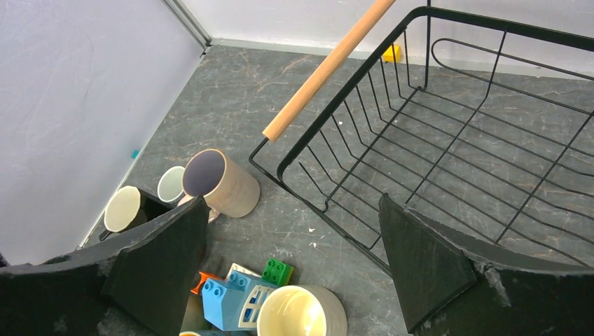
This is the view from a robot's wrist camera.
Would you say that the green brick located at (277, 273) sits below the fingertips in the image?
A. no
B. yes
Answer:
B
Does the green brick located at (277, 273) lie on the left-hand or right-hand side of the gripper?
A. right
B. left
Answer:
B
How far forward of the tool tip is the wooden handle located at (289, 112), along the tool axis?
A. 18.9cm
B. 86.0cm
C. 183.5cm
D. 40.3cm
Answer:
A
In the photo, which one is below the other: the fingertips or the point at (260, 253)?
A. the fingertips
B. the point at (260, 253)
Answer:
B
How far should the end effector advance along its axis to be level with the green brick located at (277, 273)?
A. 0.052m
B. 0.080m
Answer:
B
